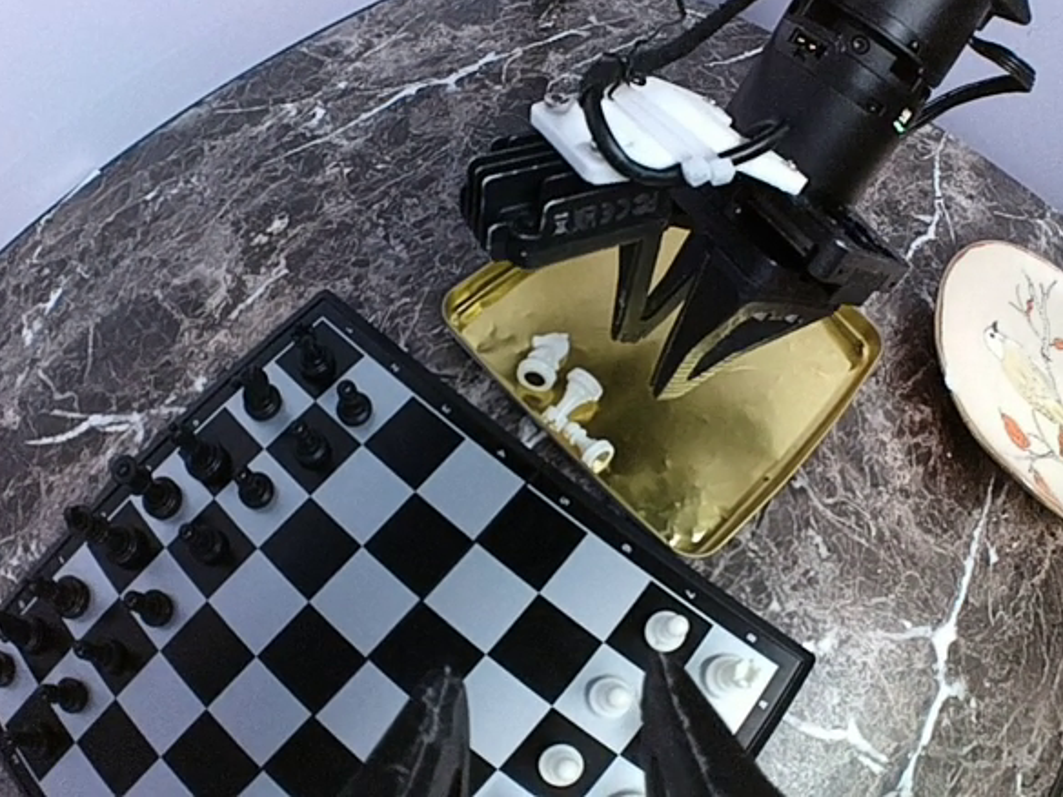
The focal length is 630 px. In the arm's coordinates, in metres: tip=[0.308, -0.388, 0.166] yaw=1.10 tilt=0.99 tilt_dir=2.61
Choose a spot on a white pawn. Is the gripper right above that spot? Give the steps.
White pawn: pixel (539, 370)
Going straight down, the gripper lands at: (523, 708)
Gap right in the picture ≈ 0.006 m
Gap up in the picture ≈ 0.144 m
Picture right, in the arm's axes = (cos(yaw), sin(yaw)) = (cos(1.10), sin(1.10)) = (0.454, 0.891)
Picture up, in the arm's axes = (-sin(yaw), cos(yaw)) = (-0.891, 0.454)
Move = gap right × picture right + gap up × picture up = 0.006 × (0.454, 0.891) + 0.144 × (-0.891, 0.454) = (-0.126, 0.071) m
New position = tip + move = (0.308, -0.388) + (-0.126, 0.071) = (0.182, -0.317) m
Distance to move = √((-0.126)² + 0.071²) = 0.145 m
Lined up (within 0.02 m)? 0.145 ≥ 0.02, so no
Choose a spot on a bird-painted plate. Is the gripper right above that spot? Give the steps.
Bird-painted plate: pixel (1040, 370)
Going straight down, the gripper lands at: (523, 708)
Gap right in the picture ≈ 0.321 m
Gap up in the picture ≈ 0.154 m
Picture right, in the arm's axes = (cos(yaw), sin(yaw)) = (cos(1.10), sin(1.10)) = (0.454, 0.891)
Picture up, in the arm's axes = (-sin(yaw), cos(yaw)) = (-0.891, 0.454)
Move = gap right × picture right + gap up × picture up = 0.321 × (0.454, 0.891) + 0.154 × (-0.891, 0.454) = (0.009, 0.356) m
New position = tip + move = (0.308, -0.388) + (0.009, 0.356) = (0.317, -0.032) m
Distance to move = √(0.009² + 0.356²) = 0.356 m
Lined up (within 0.02 m)? 0.356 ≥ 0.02, so no
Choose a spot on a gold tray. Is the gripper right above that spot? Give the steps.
Gold tray: pixel (705, 459)
Going straight down, the gripper lands at: (523, 708)
Gap right in the picture ≈ 0.083 m
Gap up in the picture ≈ 0.108 m
Picture right, in the arm's axes = (cos(yaw), sin(yaw)) = (cos(1.10), sin(1.10)) = (0.454, 0.891)
Picture up, in the arm's axes = (-sin(yaw), cos(yaw)) = (-0.891, 0.454)
Move = gap right × picture right + gap up × picture up = 0.083 × (0.454, 0.891) + 0.108 × (-0.891, 0.454) = (-0.059, 0.123) m
New position = tip + move = (0.308, -0.388) + (-0.059, 0.123) = (0.249, -0.265) m
Distance to move = √((-0.059)² + 0.123²) = 0.136 m
Lined up (within 0.02 m)? 0.136 ≥ 0.02, so no
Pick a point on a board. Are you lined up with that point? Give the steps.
Board: pixel (434, 550)
Going straight down, the gripper lands at: (523, 708)
Gap right in the picture ≈ -0.036 m
Gap up in the picture ≈ 0.061 m
Picture right, in the arm's axes = (cos(yaw), sin(yaw)) = (cos(1.10), sin(1.10)) = (0.454, 0.891)
Picture up, in the arm's axes = (-sin(yaw), cos(yaw)) = (-0.891, 0.454)
Move = gap right × picture right + gap up × picture up = -0.036 × (0.454, 0.891) + 0.061 × (-0.891, 0.454) = (-0.071, -0.004) m
New position = tip + move = (0.308, -0.388) + (-0.071, -0.004) = (0.237, -0.392) m
Distance to move = √((-0.071)² + (-0.004)²) = 0.071 m
Lined up (within 0.02 m)? 0.071 ≥ 0.02, so no
